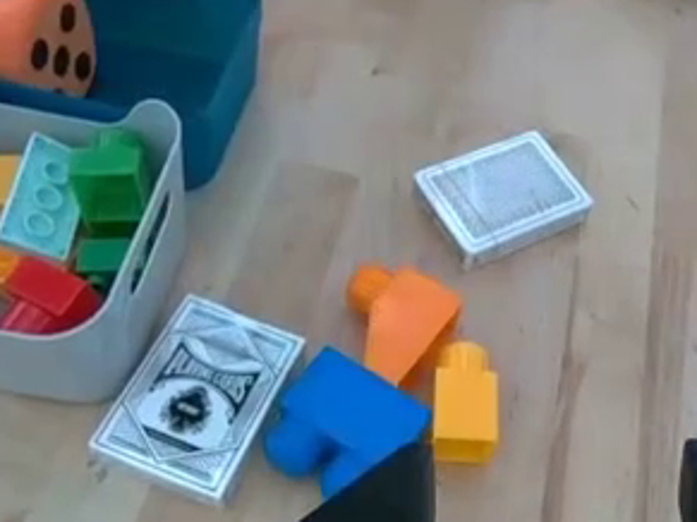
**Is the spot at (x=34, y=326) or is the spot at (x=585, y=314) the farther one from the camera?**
spot at (x=585, y=314)

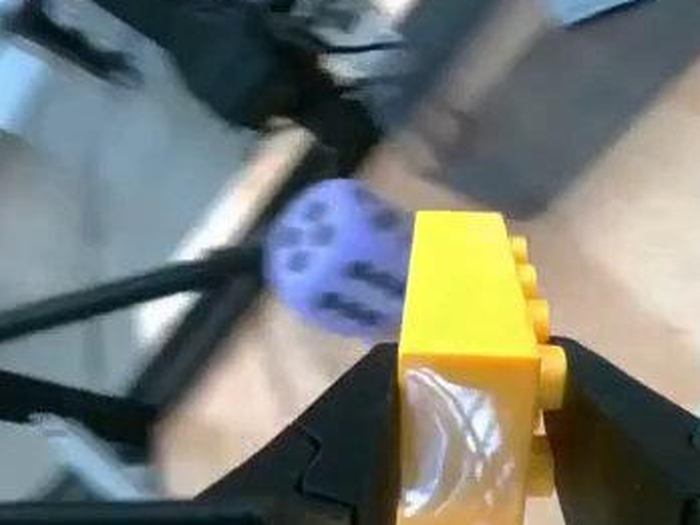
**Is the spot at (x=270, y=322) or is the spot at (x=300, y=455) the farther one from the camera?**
spot at (x=270, y=322)

